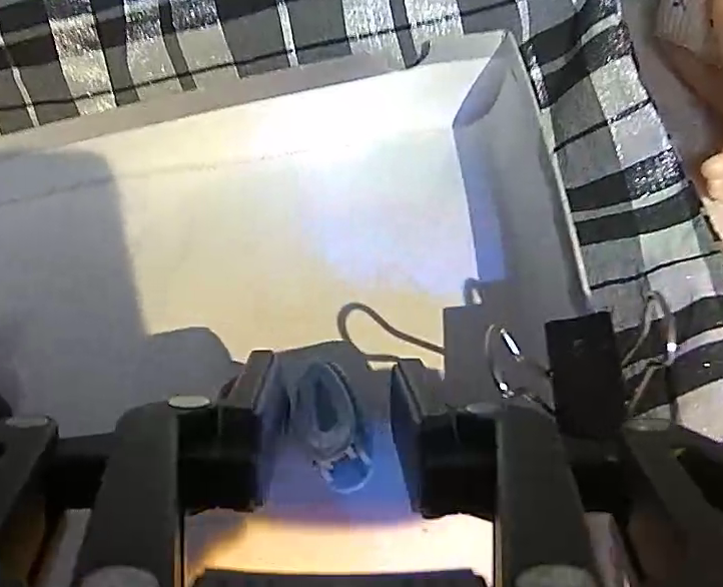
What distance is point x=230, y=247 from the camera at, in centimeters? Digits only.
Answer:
24.6
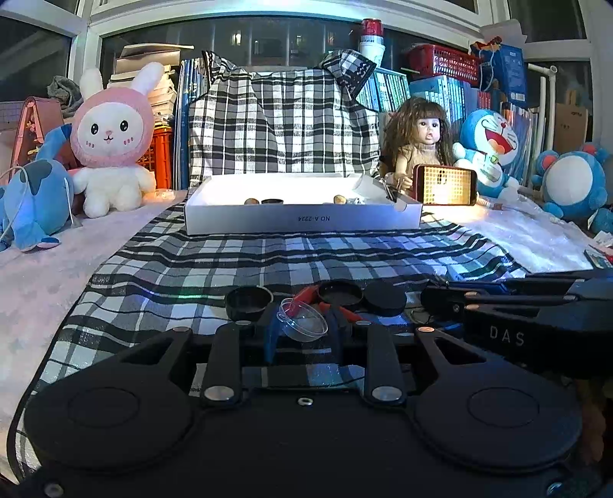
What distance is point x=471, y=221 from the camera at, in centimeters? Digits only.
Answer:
42.0
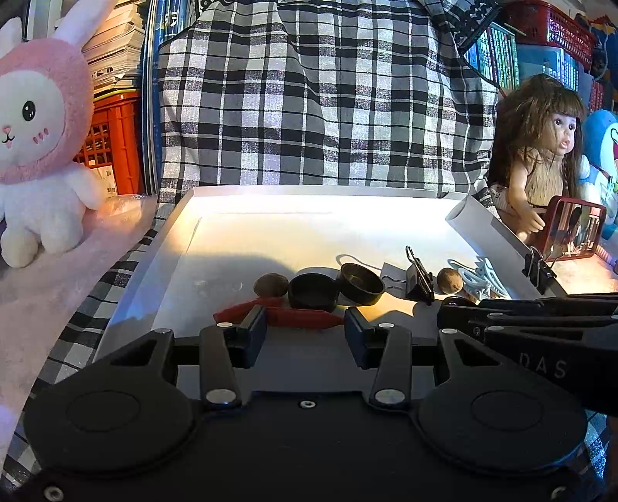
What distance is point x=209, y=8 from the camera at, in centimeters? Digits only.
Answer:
22.6
